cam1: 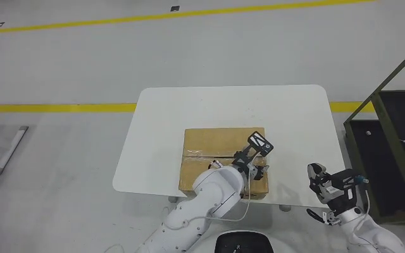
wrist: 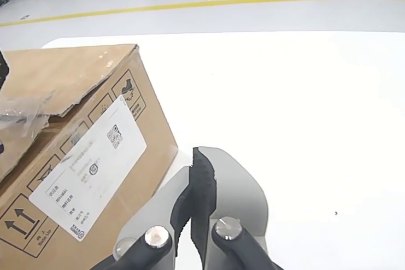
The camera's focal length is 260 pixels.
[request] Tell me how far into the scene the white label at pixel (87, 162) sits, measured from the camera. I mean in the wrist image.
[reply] Roughly 23.5 cm
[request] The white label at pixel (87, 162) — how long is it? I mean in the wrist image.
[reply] Roughly 12.3 cm
